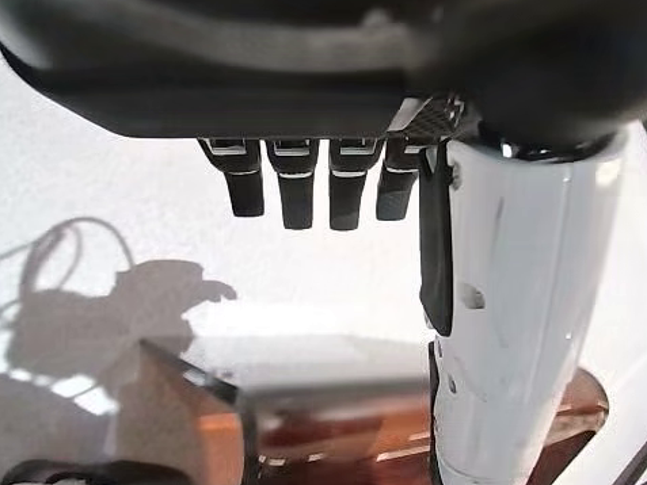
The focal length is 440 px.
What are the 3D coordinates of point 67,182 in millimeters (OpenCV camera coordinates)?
(-289, -67, 498)

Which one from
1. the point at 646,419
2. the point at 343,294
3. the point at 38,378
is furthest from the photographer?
the point at 646,419

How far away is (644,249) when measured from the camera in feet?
3.653

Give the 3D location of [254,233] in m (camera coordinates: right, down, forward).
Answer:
(-0.094, -0.011, 0.592)

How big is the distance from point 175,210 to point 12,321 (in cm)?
20.6

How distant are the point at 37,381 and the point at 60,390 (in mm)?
23

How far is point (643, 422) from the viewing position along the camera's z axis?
36.10 inches

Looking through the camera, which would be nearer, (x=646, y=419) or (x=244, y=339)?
(x=244, y=339)

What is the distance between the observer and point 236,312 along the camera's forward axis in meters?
0.549

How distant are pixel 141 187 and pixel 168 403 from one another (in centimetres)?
25.6

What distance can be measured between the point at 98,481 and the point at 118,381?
0.096 meters

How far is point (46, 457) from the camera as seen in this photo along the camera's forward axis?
0.418 meters

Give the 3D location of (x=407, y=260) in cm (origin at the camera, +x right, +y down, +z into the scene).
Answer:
(13.4, 3.0, 70.0)

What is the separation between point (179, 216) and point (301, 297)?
0.190 m

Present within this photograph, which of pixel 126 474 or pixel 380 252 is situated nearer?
pixel 126 474

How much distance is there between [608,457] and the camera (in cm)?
83.4

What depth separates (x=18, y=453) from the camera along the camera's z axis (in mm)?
409

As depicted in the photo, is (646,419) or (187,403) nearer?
(187,403)

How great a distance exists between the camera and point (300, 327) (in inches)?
22.96

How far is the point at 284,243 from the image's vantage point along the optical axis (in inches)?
23.96

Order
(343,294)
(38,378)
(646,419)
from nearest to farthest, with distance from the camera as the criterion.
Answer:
(38,378), (343,294), (646,419)

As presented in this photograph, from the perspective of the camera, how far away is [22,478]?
1.292 ft

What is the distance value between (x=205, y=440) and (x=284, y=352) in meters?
0.137
